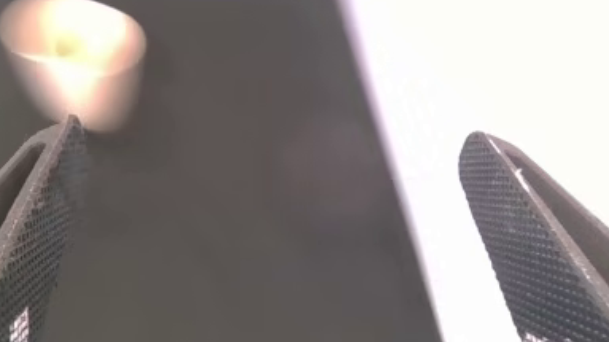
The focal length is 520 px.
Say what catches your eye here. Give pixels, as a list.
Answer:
- cream-white cup (75, 56)

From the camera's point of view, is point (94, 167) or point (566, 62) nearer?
point (94, 167)

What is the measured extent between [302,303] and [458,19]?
45.1 centimetres

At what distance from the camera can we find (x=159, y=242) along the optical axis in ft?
1.411

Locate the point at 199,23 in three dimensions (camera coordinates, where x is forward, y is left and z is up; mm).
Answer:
(584, 122, 171)

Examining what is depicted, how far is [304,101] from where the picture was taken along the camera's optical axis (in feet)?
1.837

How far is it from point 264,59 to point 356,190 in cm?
18.3

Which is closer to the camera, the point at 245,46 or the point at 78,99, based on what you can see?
the point at 78,99

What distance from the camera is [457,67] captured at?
649mm

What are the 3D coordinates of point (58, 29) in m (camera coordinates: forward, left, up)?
(0.425, 0.215, 0.124)

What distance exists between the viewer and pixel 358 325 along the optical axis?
1.453 ft

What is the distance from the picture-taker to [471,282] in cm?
49.5

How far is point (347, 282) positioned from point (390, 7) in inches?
15.38

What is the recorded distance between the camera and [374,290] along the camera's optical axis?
463 millimetres

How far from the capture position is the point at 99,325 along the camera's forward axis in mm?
380

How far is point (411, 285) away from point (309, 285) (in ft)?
0.311

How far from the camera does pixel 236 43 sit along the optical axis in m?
0.580
